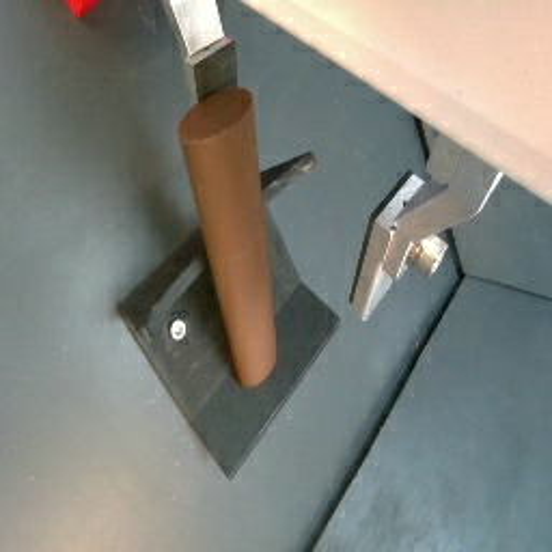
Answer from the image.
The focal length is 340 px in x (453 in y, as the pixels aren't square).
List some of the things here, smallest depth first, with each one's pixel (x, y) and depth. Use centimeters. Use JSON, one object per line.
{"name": "brown cylinder", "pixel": [218, 134], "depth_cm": 12.5}
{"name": "black plastic stand", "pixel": [175, 318], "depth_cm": 22.3}

